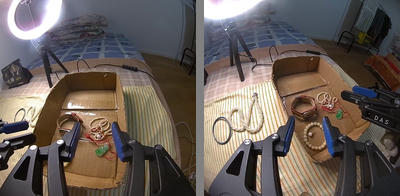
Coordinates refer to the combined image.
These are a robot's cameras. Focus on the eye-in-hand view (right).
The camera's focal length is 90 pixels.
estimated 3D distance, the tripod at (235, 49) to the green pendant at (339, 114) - 14.2 inches
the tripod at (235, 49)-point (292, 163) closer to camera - point (292, 163)
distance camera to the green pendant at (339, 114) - 8.9 inches
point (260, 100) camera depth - 8.9 inches
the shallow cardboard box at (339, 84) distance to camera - 9.8 inches
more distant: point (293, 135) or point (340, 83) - point (340, 83)
